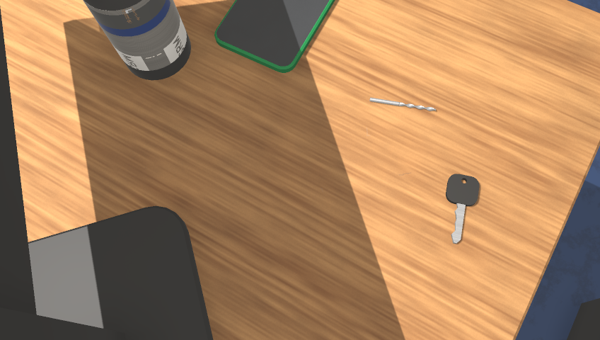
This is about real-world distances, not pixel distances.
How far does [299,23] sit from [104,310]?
0.858ft

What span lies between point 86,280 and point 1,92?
0.14 m

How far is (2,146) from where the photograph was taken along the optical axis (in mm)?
331

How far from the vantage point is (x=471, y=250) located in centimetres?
38.3

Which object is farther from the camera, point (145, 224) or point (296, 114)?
point (296, 114)

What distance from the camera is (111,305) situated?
0.37 metres

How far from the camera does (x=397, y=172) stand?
0.41 meters

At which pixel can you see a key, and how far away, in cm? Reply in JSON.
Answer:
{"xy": [461, 198], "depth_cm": 39.2}

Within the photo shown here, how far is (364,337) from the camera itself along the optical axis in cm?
36.6

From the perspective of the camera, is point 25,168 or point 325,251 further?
point 25,168

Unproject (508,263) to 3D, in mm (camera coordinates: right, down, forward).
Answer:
(143, 64, 378)

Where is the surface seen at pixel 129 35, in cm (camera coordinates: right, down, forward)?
(-12.0, -9.4, 38.6)

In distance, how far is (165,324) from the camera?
0.37 m

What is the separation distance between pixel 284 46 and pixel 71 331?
0.26 m

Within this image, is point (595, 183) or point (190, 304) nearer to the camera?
point (190, 304)

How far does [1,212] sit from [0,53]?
0.12 m

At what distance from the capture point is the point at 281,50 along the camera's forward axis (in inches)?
17.23

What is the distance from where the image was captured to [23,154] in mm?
428
